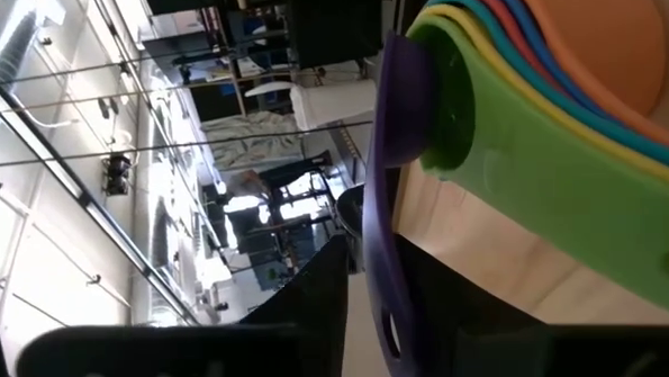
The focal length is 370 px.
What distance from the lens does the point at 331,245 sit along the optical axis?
9.6 centimetres

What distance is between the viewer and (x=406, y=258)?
3.43 inches

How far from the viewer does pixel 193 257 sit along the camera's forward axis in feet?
14.447

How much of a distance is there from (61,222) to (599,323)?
13.309ft

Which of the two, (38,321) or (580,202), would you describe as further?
(38,321)

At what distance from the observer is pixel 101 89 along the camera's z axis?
3943 mm

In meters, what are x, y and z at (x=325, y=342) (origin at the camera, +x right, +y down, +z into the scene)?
(-0.001, 0.020, 0.048)

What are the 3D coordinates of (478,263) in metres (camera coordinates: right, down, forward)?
(0.109, 0.057, 0.276)

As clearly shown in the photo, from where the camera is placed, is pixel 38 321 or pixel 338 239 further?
pixel 38 321

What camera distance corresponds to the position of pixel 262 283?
4.418 m

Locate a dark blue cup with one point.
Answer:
(389, 150)

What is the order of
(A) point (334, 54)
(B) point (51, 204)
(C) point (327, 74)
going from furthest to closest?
(B) point (51, 204), (C) point (327, 74), (A) point (334, 54)

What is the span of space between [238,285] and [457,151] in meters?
4.662

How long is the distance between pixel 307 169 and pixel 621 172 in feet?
14.655

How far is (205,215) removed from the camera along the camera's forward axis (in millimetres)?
4492

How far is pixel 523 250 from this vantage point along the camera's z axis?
22.1 centimetres

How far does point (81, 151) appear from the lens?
352.0 centimetres

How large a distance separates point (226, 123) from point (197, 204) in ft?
3.753
